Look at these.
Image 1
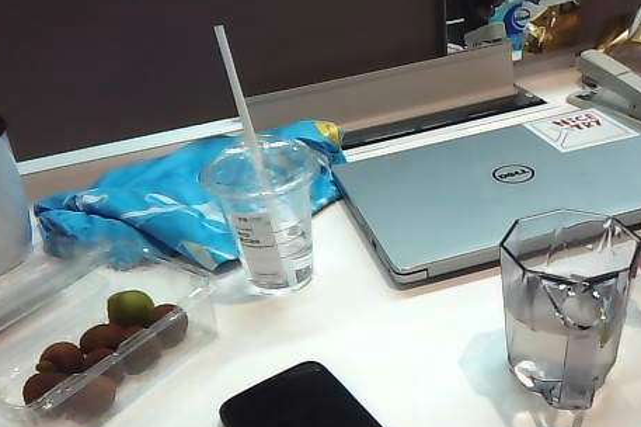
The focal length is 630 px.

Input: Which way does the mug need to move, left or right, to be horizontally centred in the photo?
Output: left
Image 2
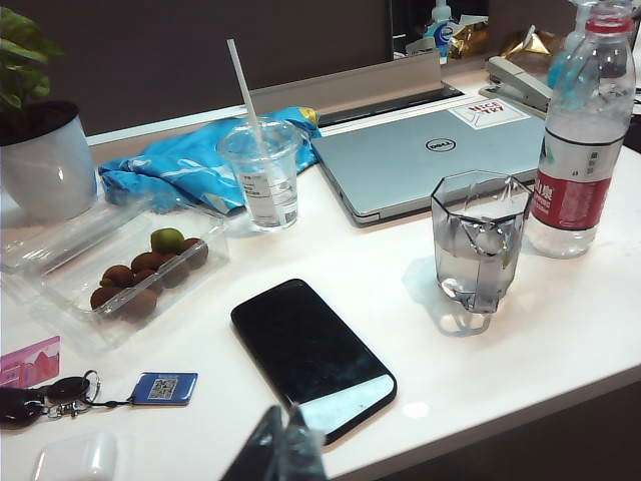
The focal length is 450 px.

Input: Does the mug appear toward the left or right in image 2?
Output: right
